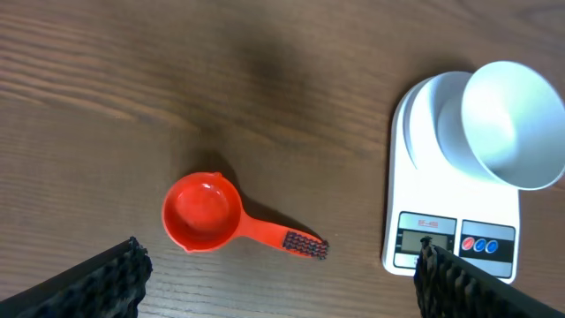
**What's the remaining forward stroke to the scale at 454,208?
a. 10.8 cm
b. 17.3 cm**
b. 17.3 cm

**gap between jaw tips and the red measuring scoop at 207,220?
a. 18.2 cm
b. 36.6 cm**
a. 18.2 cm

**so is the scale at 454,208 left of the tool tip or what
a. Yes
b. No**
b. No

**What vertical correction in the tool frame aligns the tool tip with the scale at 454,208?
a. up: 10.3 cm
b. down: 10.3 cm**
b. down: 10.3 cm

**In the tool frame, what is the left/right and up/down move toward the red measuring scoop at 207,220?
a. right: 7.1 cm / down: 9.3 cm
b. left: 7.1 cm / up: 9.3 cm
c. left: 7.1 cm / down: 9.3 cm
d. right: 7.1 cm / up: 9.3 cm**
c. left: 7.1 cm / down: 9.3 cm

